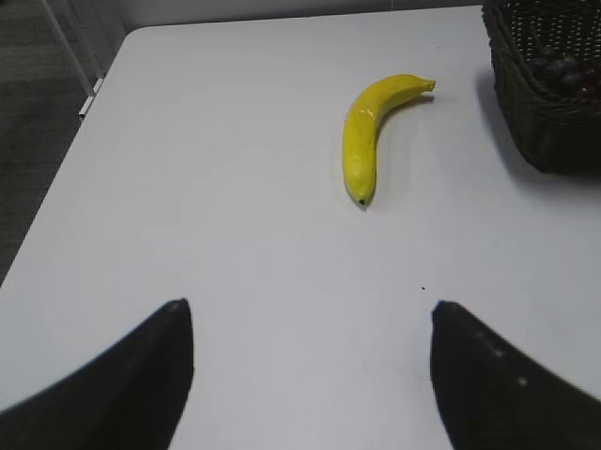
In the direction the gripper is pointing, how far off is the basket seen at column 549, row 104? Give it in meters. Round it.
about 0.27m
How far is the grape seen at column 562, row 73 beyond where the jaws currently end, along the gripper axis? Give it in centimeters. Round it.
about 36cm
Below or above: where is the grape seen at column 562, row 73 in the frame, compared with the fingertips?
above
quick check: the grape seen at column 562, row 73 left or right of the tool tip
right
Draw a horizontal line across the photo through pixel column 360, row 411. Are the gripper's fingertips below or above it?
above
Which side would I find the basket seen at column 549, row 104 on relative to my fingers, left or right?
right
